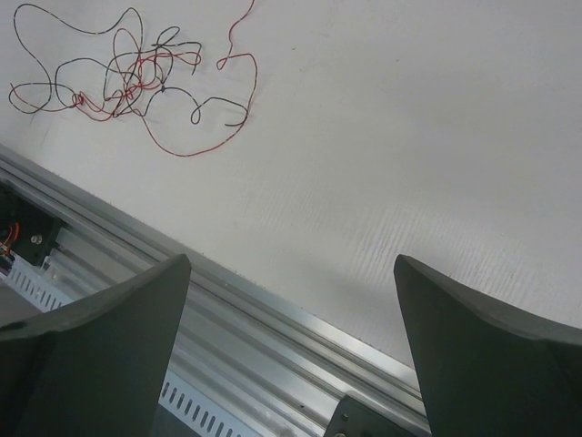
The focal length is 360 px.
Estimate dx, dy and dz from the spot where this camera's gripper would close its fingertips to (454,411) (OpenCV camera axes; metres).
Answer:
(0.045, 0.035, -0.055)

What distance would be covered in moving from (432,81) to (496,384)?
12.77 inches

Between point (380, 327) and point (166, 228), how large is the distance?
0.26m

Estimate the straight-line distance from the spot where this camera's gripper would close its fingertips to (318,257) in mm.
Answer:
204

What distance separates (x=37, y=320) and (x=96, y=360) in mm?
16

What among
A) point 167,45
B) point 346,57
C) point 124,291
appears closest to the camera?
point 124,291

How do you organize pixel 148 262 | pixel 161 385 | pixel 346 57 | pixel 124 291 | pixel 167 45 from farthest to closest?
pixel 167 45, pixel 148 262, pixel 346 57, pixel 161 385, pixel 124 291

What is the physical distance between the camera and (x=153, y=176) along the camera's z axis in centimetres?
42.5

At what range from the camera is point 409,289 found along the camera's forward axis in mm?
130

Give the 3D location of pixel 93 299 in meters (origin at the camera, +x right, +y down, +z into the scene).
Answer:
(-0.053, 0.021, 0.091)

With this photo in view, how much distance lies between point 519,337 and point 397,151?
0.29 meters

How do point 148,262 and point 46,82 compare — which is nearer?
point 148,262

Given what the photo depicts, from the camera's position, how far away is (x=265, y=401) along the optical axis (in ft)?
1.13

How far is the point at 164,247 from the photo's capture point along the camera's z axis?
0.41m

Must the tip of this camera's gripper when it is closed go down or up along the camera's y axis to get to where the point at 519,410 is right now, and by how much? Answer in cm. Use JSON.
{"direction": "down", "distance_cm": 2.0}

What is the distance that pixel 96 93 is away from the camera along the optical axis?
0.47 meters

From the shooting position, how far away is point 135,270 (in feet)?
1.36

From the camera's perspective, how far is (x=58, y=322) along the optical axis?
7.4 centimetres

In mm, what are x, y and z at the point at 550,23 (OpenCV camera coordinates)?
(229, -173, 313)

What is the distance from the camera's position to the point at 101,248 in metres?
0.44

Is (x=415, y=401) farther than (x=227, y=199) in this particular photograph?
No

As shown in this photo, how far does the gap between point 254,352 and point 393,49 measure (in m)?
0.34

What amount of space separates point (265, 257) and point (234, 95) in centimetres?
18.9

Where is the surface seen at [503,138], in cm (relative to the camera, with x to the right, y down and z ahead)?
(18.7, -7.1, 31.2)

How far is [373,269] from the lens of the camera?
0.33m

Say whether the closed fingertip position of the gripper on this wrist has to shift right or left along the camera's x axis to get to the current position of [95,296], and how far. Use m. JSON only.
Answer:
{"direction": "left", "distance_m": 0.053}

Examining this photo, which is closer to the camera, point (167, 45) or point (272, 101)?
point (272, 101)
